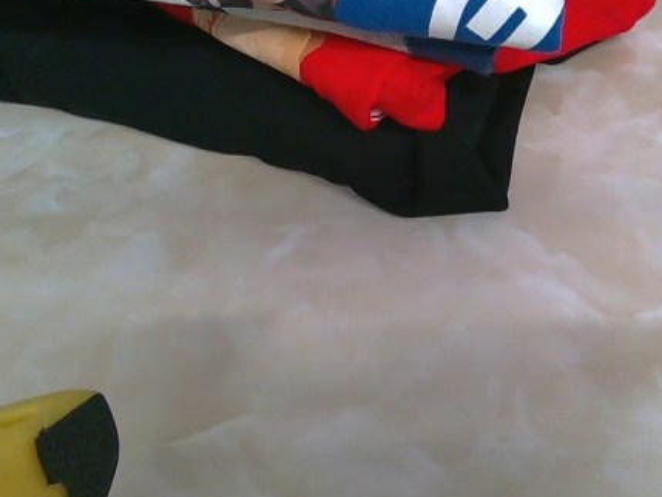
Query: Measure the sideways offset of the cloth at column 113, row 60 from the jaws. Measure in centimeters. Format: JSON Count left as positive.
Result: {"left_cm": 10.8}
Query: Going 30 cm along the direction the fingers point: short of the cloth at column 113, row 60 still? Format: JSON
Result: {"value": false}
